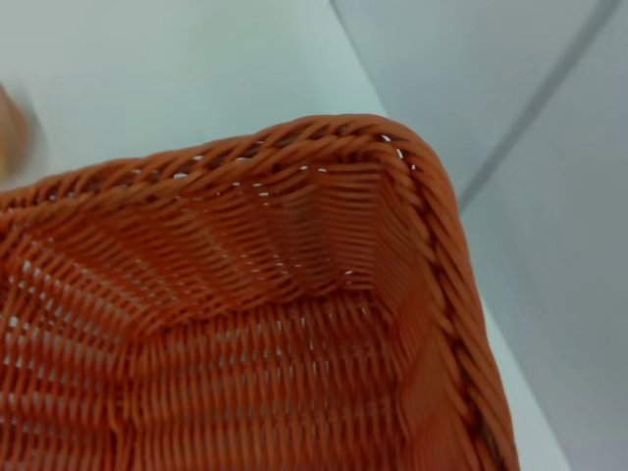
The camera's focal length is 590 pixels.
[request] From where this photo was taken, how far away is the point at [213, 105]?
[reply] 0.400 meters, roughly.
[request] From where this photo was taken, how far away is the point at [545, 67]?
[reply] 0.275 meters, roughly.
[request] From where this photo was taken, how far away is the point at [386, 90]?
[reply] 0.414 meters, roughly.
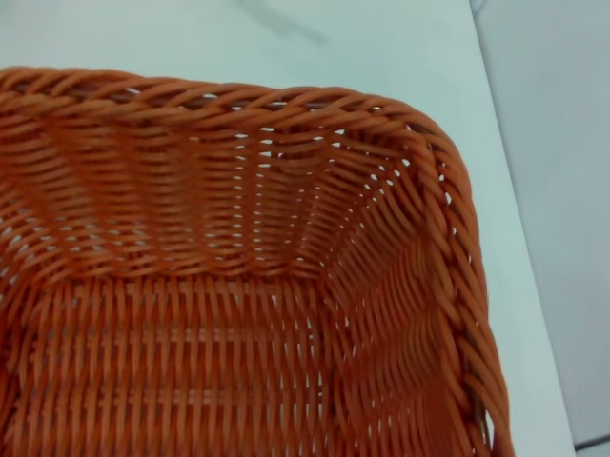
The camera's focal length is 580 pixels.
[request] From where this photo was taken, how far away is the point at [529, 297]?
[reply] 0.401 meters, roughly.
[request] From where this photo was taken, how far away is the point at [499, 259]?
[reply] 0.410 meters, roughly.
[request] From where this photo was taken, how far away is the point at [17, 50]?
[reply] 0.374 meters, roughly.
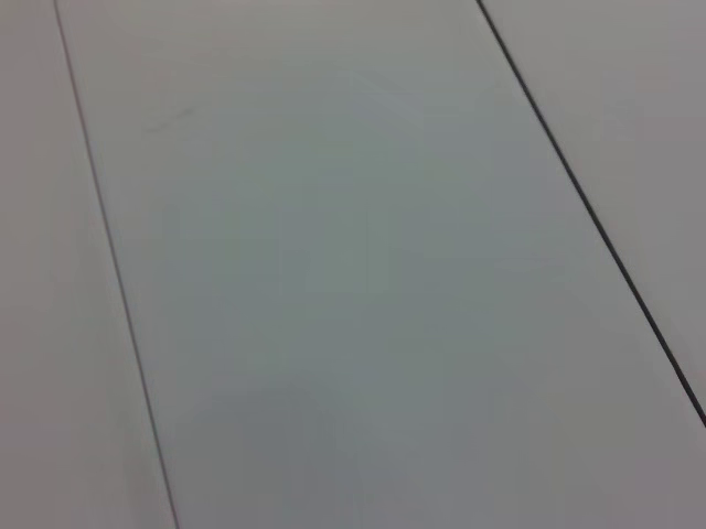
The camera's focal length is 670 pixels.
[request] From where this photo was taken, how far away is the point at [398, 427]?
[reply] 0.449 meters, roughly.
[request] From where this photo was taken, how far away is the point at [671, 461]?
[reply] 0.415 meters, roughly.
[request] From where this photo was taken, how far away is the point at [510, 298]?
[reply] 0.468 meters, roughly.
